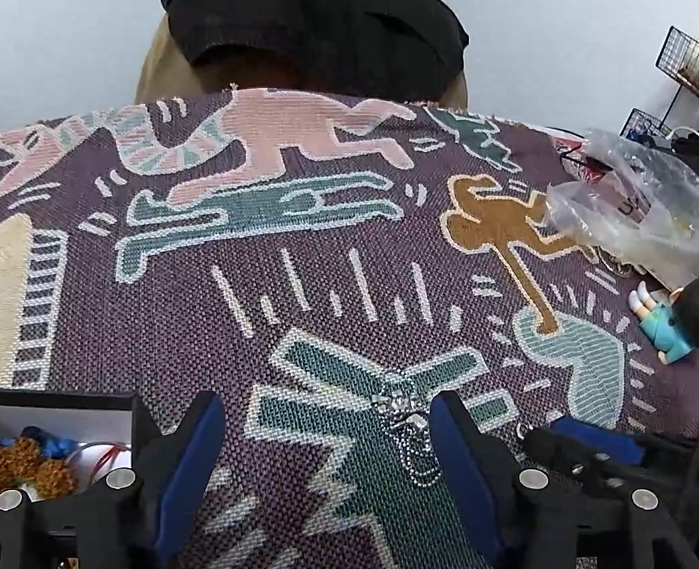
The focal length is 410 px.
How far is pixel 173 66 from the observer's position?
18.41 inches

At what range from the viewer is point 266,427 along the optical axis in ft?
0.65

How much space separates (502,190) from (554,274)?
11.6 cm

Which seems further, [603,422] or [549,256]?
[549,256]

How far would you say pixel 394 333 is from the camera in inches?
9.94

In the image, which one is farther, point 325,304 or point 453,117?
point 453,117

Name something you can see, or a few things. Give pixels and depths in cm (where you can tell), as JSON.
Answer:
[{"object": "chain", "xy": [404, 421]}, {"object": "black white-lined box", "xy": [36, 407], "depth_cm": 12.9}]

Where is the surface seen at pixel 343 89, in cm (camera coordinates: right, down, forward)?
(-0.6, -28.8, 55.7)

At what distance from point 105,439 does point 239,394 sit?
0.249 ft

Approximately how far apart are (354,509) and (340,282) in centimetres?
14.5

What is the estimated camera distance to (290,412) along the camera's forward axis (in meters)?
0.20

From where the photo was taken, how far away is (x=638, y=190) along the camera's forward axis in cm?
35.4

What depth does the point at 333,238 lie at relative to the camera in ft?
0.98

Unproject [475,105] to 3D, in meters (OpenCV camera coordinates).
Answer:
(0.425, -0.591, 1.219)

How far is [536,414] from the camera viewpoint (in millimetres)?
231

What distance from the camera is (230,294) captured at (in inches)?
9.73

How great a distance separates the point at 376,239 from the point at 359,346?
9.8cm

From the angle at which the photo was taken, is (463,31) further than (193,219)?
Yes
